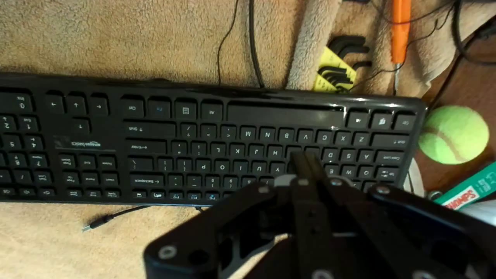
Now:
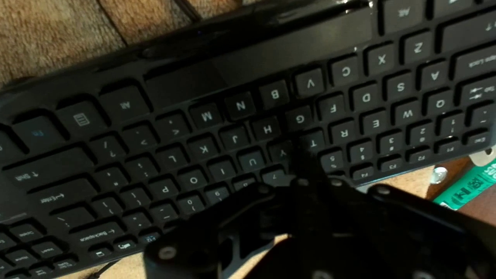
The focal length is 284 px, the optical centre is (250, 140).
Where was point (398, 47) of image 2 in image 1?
[352, 135]
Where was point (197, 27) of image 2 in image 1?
[261, 91]
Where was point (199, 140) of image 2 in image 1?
[237, 145]
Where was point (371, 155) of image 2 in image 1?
hidden
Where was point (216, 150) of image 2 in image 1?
[243, 154]
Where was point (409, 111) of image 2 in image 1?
[349, 171]
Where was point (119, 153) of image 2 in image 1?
[192, 136]
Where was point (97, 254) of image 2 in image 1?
[137, 194]
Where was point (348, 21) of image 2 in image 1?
[332, 114]
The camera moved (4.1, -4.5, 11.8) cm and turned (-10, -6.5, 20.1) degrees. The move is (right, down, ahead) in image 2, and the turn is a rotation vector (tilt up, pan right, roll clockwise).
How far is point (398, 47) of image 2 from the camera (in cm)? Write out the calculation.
Match in image 1: (352, 135)
Lens distortion: small
Corrected for the turn = (352, 135) rotated by (10, 6.5, -20.1) degrees = (376, 40)
Shift in x = 376 − 398 = -22 px
Pixels from centre = 376 − 250 = 126 px
Depth = (focal length × move right − pixels from centre × move ahead) ÷ shift = (284 × 4.1 − 126 × 11.8) ÷ (-22) = (1164.4 − 1486.8) ÷ (-22) = -322.4 ÷ (-22) = 14.7 cm
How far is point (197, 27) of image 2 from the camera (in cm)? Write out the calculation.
Match in image 1: (261, 91)
Lens distortion: small
Corrected for the turn = (261, 91) rotated by (10, 6.5, -20.1) degrees = (267, 32)
Shift in x = 267 − 197 = 70 px
Pixels from centre = 267 − 250 = 17 px
Depth = (focal length × move right − pixels from centre × move ahead) ÷ shift = (284 × 4.1 − 17 × 11.8) ÷ 70 = (1164.4 − 200.6) ÷ 70 = 963.8 ÷ 70 = 13.8 cm
